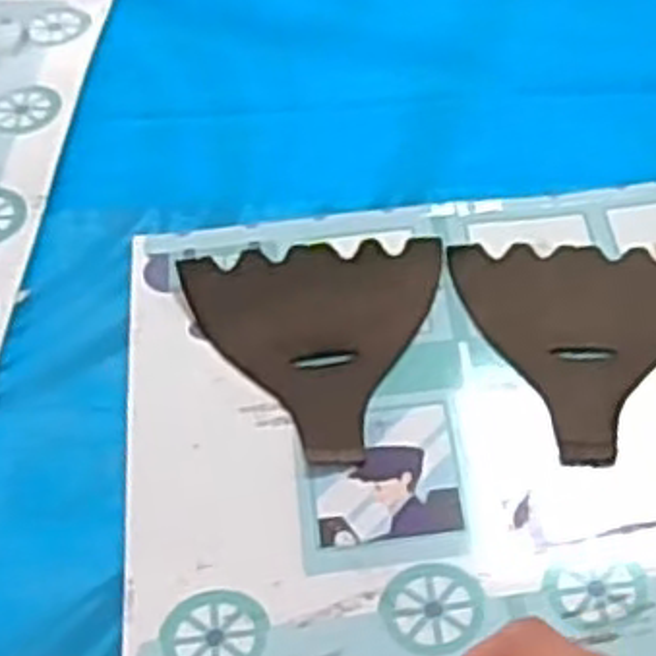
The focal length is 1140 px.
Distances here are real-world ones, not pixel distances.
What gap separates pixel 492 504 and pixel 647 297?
0.134 metres

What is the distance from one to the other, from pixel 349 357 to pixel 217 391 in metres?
0.060

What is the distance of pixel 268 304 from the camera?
53.9cm

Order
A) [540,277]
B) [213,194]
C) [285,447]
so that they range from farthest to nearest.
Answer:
[213,194], [540,277], [285,447]

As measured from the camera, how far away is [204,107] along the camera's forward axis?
64.3 centimetres

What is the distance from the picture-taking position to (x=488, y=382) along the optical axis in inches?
19.70

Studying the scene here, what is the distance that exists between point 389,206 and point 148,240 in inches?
4.73

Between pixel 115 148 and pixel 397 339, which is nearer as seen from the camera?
pixel 397 339

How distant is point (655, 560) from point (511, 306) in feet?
0.471

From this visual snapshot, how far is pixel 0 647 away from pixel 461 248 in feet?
0.893

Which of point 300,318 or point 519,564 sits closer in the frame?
point 519,564

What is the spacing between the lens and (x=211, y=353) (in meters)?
0.524

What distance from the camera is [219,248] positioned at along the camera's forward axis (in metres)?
0.567

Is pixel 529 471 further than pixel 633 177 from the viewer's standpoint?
No

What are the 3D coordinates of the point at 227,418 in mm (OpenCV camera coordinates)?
(-43, 40, 501)

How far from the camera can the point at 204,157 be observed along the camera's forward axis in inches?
24.37

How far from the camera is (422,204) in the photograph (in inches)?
22.90

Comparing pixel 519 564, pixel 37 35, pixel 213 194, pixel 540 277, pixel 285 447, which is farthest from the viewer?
pixel 37 35

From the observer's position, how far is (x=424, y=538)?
453 mm

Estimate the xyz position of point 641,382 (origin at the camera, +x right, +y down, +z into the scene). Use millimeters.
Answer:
(137, 23, 490)

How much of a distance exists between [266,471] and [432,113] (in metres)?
0.241

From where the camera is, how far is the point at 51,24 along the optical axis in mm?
702

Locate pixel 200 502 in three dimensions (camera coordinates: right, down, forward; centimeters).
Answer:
(-5.2, 7.2, 47.4)
